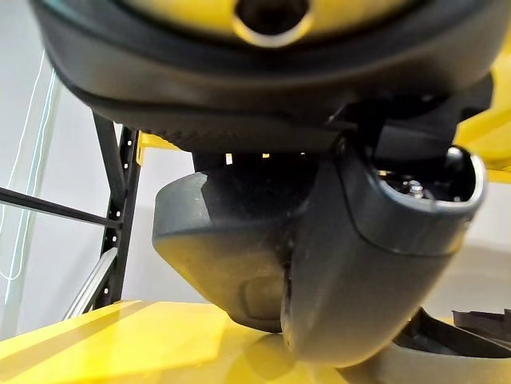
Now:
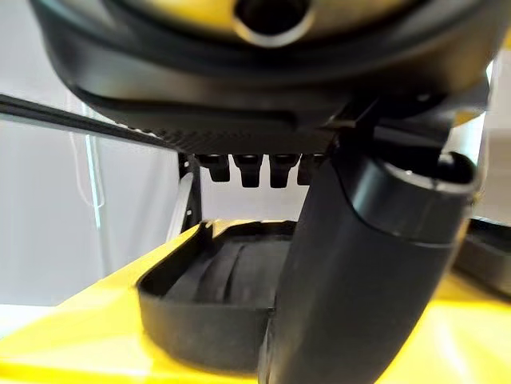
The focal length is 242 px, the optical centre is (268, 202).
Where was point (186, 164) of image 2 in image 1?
[114, 239]
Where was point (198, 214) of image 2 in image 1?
[115, 293]
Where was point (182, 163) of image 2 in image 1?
[110, 237]
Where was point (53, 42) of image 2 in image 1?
on the gripper
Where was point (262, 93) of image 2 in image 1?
on the gripper
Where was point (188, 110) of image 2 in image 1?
on the gripper
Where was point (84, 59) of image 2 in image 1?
on the gripper
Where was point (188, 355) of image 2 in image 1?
out of view
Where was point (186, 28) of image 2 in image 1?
on the gripper
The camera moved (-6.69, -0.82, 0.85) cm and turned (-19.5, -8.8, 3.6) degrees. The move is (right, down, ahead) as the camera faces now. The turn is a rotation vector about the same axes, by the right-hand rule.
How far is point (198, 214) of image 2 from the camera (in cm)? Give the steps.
In image 1: (115, 293)
Lens distortion: small
Without the rotation = (115, 293) rotated by (19.5, 8.8, -3.6) degrees = (173, 210)
Shift in x = 173 - 198 = -25 px
Pixels from centre = 173 - 268 = -95 px
Depth = (focal length * move right - pixels from centre * move ahead) / shift = (242 * (-6.69) - (-95) * 0.85) / (-25) = (-1618.98 - (-80.75)) / (-25) = -1538.23 / (-25) = 61.5 cm
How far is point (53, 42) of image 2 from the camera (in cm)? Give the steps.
In image 1: it moves with the camera, so can't triangulate
Depth ~ 4.6 cm
